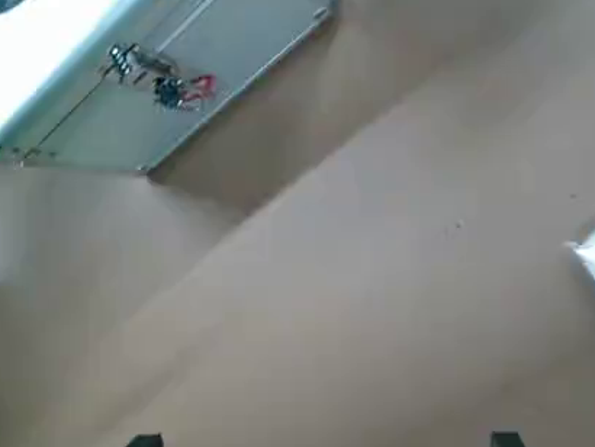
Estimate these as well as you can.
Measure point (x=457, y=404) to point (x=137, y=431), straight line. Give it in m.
~0.32 metres
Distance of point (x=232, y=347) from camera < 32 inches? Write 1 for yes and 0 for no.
1
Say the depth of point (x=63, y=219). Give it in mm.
~607 millimetres
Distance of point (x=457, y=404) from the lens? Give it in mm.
~397 millimetres
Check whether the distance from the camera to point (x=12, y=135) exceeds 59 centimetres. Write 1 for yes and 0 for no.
0
